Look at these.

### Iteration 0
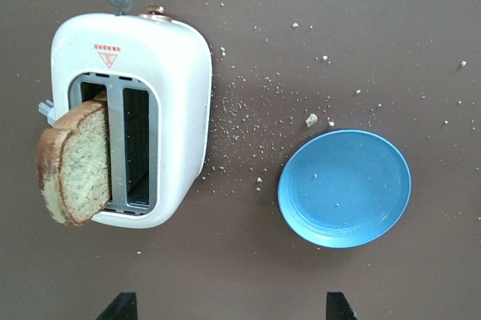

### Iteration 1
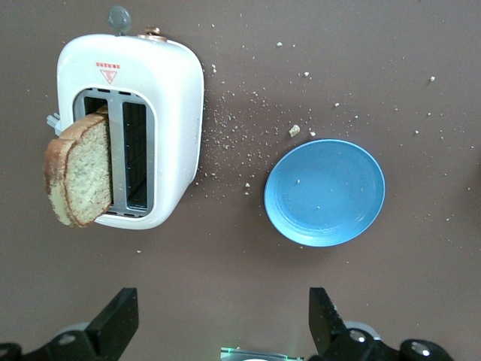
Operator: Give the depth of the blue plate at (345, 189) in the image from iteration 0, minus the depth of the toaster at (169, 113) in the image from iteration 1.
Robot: 7.6 in
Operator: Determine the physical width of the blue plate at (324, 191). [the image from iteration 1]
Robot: 7.7 in
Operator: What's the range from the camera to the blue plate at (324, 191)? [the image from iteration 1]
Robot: 19.7 in
